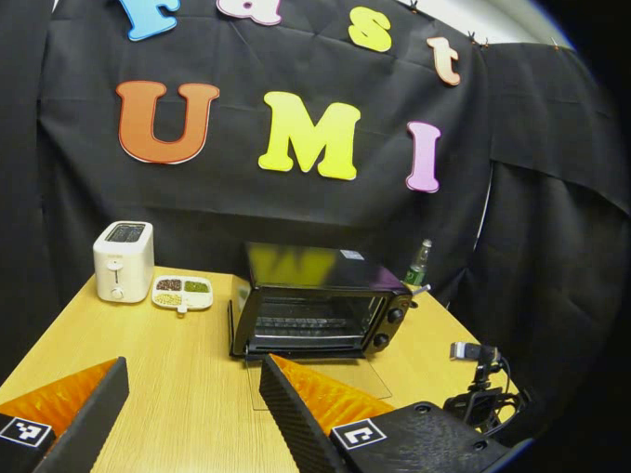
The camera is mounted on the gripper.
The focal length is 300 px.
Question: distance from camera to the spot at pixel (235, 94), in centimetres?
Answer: 77.5

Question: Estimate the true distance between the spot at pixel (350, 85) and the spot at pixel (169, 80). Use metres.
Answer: 0.587

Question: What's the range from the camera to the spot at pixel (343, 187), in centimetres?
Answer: 98.7

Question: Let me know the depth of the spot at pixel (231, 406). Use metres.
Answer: 0.377

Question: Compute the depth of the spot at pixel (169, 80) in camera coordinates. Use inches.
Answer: 26.8

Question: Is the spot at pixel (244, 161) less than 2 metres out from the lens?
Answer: yes

